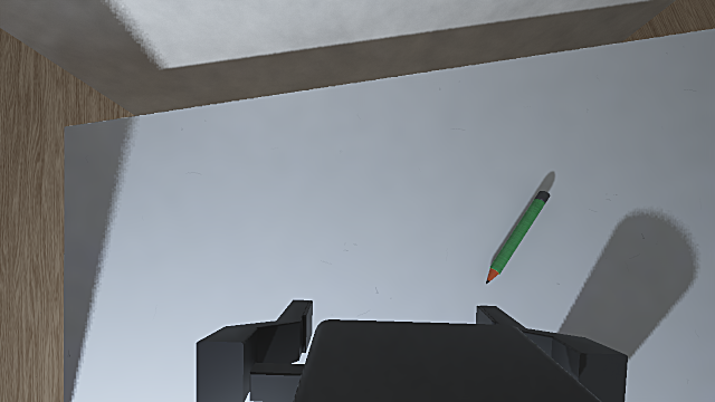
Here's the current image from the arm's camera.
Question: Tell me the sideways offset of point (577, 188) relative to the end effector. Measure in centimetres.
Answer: right by 25.2

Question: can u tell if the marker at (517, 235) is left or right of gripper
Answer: right

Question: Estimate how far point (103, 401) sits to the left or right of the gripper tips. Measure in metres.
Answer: left by 0.279

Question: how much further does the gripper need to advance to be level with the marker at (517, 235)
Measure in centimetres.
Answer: 17.5

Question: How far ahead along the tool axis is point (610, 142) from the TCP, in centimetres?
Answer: 22.0

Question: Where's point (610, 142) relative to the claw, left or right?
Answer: right

